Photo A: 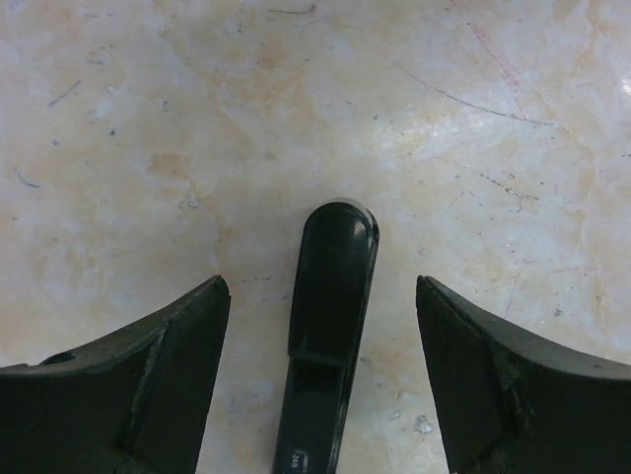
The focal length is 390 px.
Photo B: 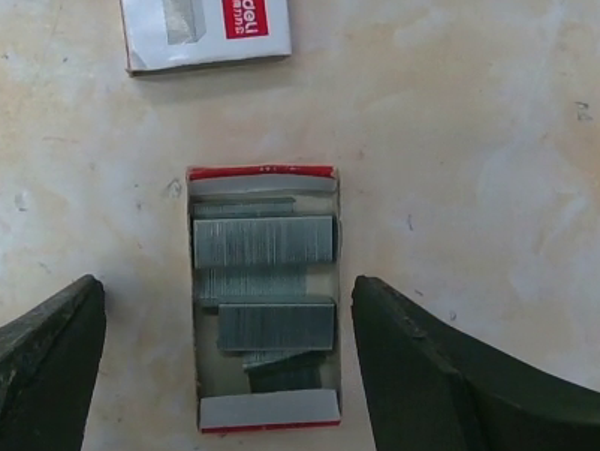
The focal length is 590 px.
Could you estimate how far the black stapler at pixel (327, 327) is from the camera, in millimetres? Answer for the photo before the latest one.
148 mm.
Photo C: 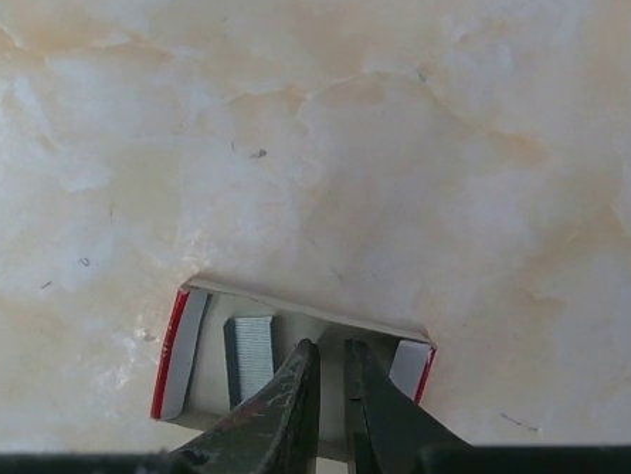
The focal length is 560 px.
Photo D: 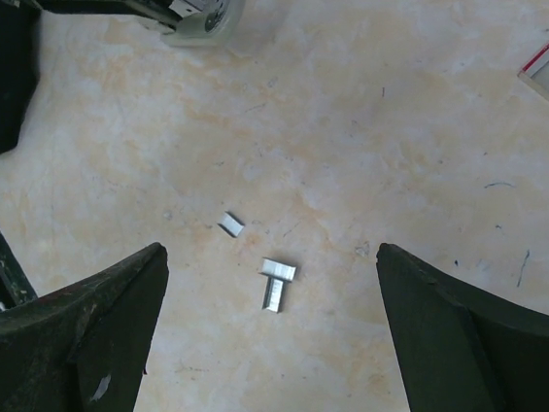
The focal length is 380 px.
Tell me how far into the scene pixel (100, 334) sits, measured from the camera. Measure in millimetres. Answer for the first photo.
212 mm.
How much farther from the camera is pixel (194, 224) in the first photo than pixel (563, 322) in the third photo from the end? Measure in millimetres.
38 mm.
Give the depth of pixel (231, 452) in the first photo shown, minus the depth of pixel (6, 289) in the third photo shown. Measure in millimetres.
52 mm.
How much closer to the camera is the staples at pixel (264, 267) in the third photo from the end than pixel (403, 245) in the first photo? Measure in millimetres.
55 mm.
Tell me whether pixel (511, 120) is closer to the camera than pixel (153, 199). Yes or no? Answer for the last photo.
Yes.
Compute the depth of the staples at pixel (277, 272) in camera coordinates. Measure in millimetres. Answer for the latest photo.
286 mm.
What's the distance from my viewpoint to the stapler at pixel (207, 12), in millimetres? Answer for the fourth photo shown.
235 mm.
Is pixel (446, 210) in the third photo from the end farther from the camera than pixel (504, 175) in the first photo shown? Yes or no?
No.
